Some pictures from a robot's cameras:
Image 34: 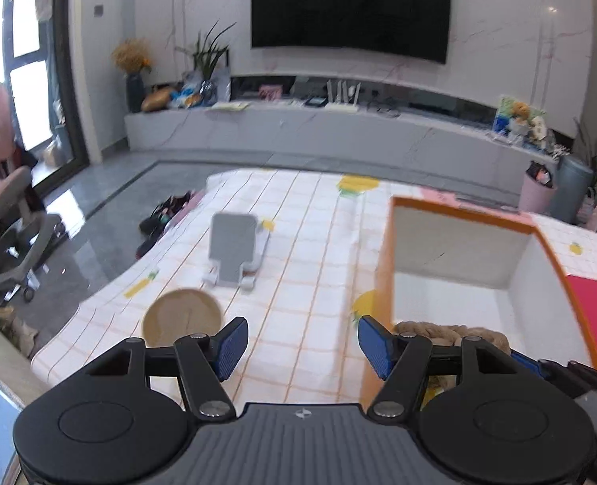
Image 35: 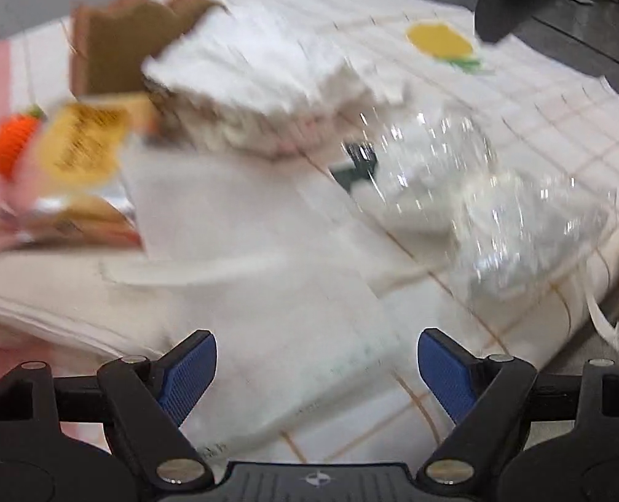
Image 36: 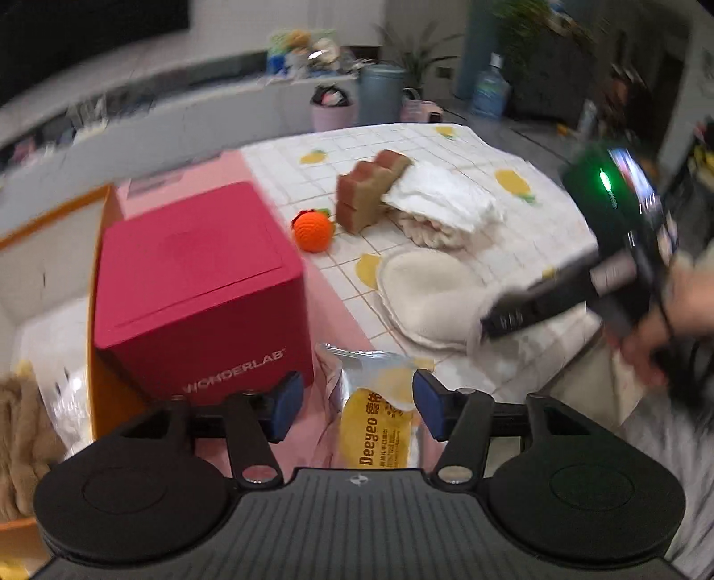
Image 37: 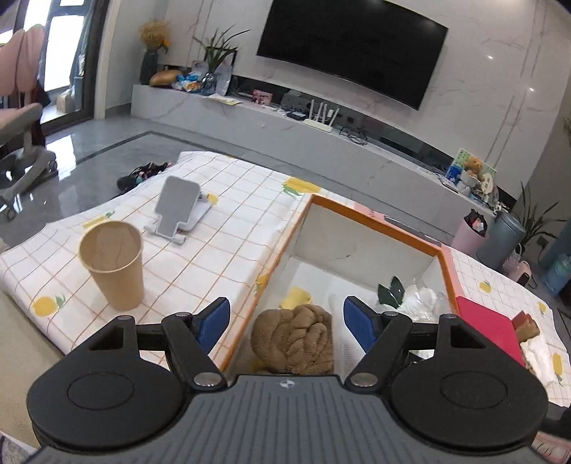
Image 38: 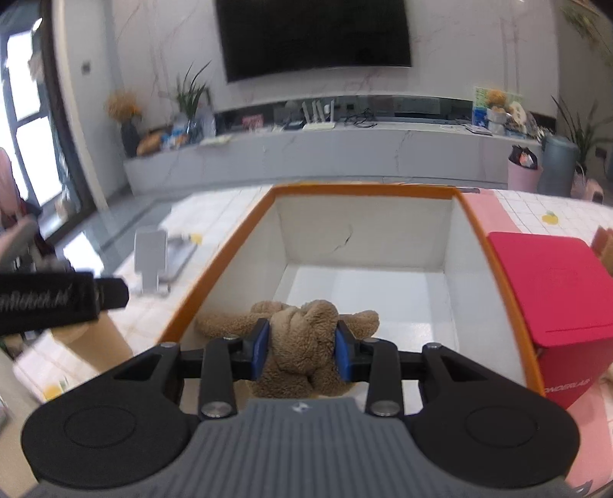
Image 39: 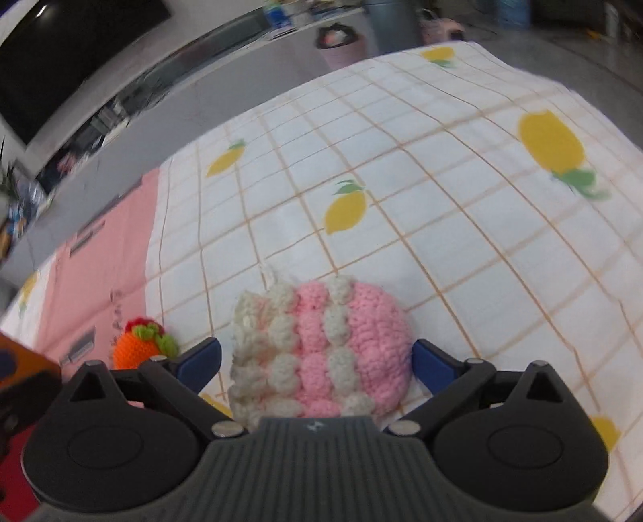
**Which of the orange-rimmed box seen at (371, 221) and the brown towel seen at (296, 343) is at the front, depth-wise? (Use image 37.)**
brown towel

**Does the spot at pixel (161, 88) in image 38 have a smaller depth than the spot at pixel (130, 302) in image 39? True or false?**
False.

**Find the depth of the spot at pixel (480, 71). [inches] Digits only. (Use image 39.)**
9.4

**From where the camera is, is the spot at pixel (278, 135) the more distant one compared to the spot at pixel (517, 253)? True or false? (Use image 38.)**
True.

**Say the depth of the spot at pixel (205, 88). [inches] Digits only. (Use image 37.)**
65.6

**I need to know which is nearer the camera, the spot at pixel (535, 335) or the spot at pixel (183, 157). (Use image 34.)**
spot at pixel (535, 335)

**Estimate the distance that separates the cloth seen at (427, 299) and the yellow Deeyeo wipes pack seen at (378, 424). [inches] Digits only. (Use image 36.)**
4.8

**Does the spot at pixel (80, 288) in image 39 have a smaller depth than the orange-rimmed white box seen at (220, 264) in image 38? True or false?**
False.

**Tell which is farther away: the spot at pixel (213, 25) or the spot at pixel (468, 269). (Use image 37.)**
spot at pixel (213, 25)

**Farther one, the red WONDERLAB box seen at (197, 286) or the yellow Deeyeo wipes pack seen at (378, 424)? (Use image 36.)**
yellow Deeyeo wipes pack

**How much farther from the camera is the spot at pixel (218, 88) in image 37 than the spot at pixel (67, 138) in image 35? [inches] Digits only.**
60.5

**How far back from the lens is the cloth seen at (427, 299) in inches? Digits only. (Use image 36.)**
10.8

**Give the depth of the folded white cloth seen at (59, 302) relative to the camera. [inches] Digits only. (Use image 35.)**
6.4

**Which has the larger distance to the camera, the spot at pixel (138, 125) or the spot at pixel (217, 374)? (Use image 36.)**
spot at pixel (138, 125)

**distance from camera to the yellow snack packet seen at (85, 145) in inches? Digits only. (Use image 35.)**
7.8

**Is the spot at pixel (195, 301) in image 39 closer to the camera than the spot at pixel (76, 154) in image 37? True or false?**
True.

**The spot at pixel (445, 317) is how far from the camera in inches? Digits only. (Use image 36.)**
9.6

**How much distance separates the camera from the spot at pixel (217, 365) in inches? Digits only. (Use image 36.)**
6.5

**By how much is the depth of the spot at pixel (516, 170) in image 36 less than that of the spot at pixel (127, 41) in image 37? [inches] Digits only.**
35.8

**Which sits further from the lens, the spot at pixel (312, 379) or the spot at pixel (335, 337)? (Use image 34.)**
spot at pixel (335, 337)

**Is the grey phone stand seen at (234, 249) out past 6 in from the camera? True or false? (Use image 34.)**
True.

